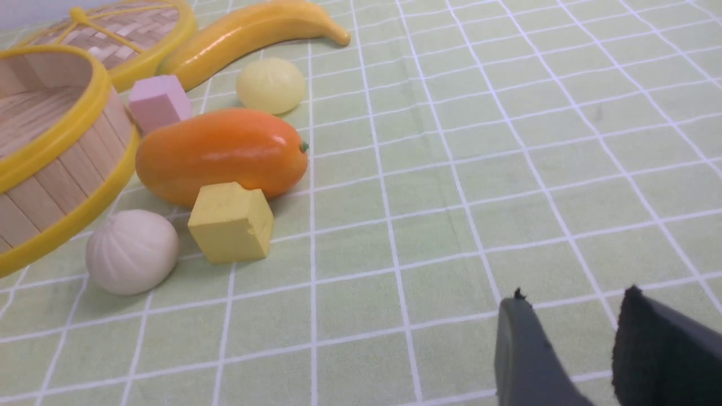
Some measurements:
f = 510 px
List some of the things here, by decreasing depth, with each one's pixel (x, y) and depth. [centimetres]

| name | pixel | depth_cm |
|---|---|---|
| woven basket lid | [115, 34] | 53.4 |
| wooden basket | [131, 38] | 52.8 |
| yellow banana | [240, 32] | 50.2 |
| pale yellow ball | [273, 85] | 42.4 |
| pink block | [155, 102] | 41.2 |
| wooden basket | [69, 142] | 34.7 |
| yellow cube block | [229, 222] | 30.0 |
| white garlic bulb | [133, 251] | 29.7 |

